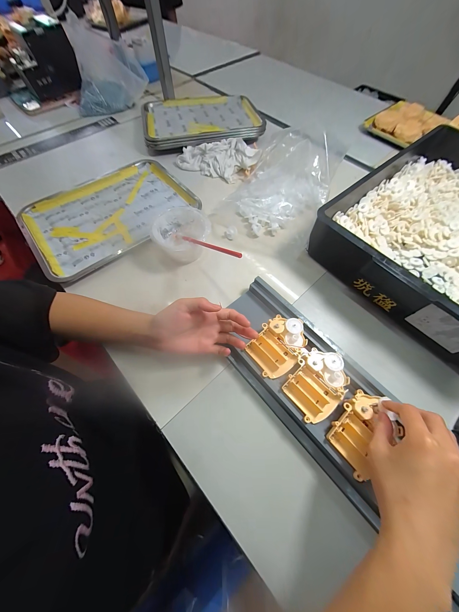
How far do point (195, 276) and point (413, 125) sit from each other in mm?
825

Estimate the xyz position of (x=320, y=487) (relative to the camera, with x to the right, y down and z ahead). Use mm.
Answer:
(120, 239, 273)

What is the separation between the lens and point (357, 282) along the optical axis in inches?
15.38

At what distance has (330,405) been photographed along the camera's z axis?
290 millimetres

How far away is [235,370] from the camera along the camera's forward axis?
0.34 metres

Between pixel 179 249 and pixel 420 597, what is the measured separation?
19.65 inches

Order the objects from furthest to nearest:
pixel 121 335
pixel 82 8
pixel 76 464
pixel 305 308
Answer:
pixel 82 8, pixel 305 308, pixel 121 335, pixel 76 464

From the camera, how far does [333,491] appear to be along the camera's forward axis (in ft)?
0.89

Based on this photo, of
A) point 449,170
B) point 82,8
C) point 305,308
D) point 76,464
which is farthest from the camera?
point 82,8

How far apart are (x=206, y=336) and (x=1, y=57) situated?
4.495 feet

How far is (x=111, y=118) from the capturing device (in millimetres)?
679

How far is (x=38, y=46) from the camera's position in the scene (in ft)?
2.16

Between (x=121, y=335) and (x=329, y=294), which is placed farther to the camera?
(x=329, y=294)

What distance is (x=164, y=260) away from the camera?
17.11 inches

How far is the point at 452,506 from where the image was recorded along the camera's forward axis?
6.75 inches

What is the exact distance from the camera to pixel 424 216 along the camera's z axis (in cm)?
45.2

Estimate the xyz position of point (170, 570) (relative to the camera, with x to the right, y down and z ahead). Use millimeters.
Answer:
(-120, 540, 423)

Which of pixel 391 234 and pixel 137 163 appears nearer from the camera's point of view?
pixel 391 234

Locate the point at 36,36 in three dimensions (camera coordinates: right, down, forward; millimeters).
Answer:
(-604, -842, 648)

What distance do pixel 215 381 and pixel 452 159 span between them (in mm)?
765

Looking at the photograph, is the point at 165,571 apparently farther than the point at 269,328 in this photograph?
Yes

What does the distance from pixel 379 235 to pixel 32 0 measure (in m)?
2.26

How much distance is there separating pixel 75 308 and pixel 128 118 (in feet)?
2.40
